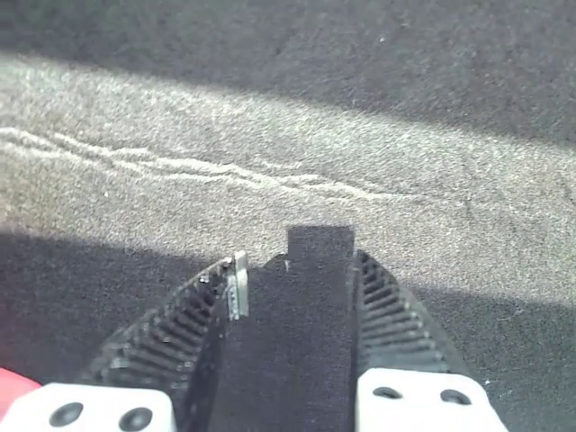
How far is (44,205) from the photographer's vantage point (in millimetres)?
200

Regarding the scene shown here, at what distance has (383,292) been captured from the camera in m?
0.112

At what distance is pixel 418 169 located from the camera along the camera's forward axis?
208 millimetres

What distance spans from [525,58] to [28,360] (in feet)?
0.992

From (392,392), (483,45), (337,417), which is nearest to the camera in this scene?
(392,392)

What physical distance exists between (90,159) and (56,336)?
105 millimetres

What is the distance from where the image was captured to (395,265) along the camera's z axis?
0.744 ft

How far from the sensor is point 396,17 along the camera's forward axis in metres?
0.182

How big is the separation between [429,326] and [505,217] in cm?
15.2

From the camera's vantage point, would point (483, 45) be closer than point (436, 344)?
No

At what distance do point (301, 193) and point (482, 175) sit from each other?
0.094 metres

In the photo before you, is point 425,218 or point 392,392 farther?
point 425,218

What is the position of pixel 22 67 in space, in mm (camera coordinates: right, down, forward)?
(-112, -62, 178)

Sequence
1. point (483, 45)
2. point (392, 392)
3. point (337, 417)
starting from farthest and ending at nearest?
point (337, 417), point (483, 45), point (392, 392)

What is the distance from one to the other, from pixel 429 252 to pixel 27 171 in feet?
0.683

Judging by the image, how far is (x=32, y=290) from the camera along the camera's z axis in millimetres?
216

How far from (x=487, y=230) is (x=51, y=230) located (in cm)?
22.7

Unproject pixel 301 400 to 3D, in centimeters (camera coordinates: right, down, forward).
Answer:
(1.4, 11.9, 25.6)

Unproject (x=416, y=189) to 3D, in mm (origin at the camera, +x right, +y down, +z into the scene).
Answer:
(71, -10, 212)

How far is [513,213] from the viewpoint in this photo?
220 mm

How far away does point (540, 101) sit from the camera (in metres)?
0.199

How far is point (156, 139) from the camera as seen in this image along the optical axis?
19.2 cm

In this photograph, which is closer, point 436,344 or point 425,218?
point 436,344
